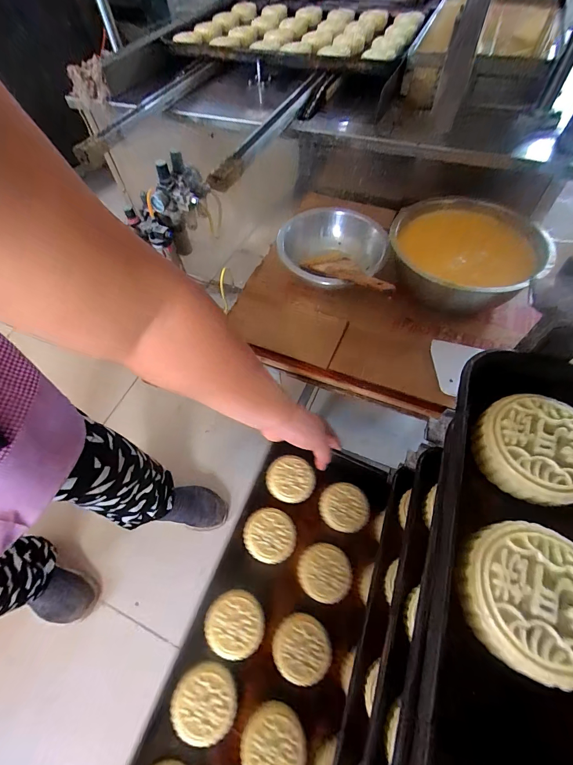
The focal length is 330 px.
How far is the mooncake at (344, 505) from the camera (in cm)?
51.0
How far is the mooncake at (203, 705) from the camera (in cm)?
39.3
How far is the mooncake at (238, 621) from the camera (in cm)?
42.8
